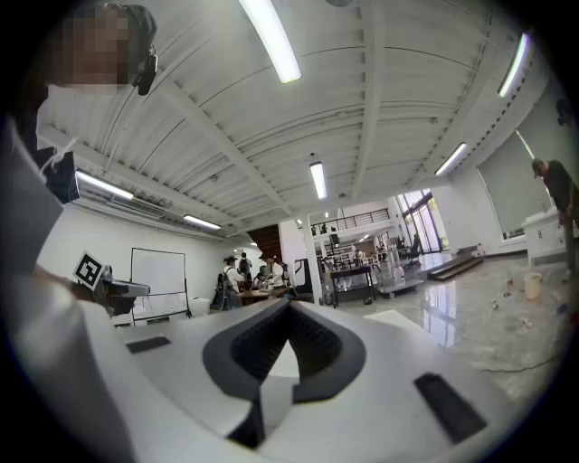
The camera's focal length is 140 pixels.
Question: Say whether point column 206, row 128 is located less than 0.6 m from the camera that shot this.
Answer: no

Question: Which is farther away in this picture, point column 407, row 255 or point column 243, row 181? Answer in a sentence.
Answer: I think point column 407, row 255.

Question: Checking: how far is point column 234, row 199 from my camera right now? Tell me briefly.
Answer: 3.14 m from the camera.

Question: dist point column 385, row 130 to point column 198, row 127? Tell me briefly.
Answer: 2.60 m or so.

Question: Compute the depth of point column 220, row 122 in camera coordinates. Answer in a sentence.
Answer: Point column 220, row 122 sits about 1.29 m away.

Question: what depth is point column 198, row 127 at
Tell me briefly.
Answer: Maybe 1.13 m.

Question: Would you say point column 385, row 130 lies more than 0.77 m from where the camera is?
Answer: yes

